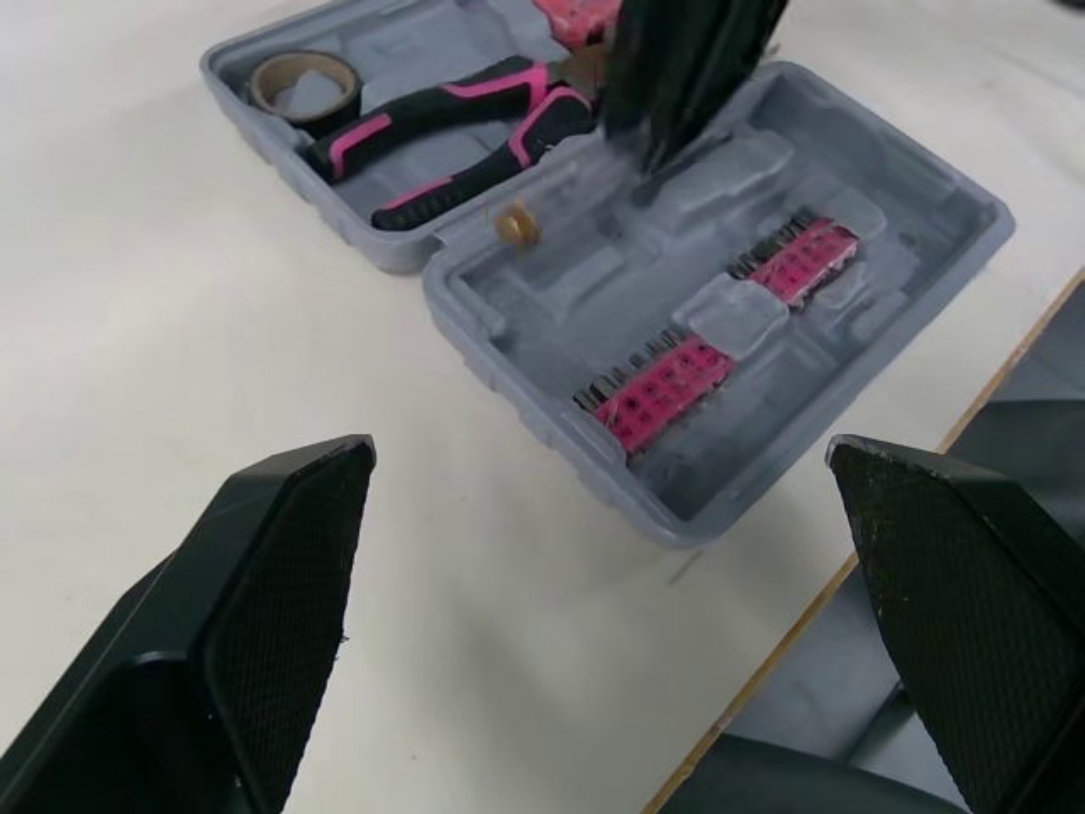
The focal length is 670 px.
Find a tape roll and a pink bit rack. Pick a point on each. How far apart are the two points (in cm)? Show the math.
Tape roll: at (294, 82), depth ≈ 25.4 cm
Pink bit rack: at (704, 350), depth ≈ 20.6 cm
Offset in the image plane ≈ 18.1 cm
Depth offset = 25.4 - 20.6 = 4.8 cm
Distance = √(offset in the image plane² + depth offset²) = √(18.1² + 4.8²) = 18.7 cm
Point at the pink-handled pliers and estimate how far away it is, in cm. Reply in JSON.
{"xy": [421, 112], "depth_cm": 24.4}
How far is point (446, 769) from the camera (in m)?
0.152
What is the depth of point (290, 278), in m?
0.216
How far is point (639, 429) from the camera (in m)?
0.190
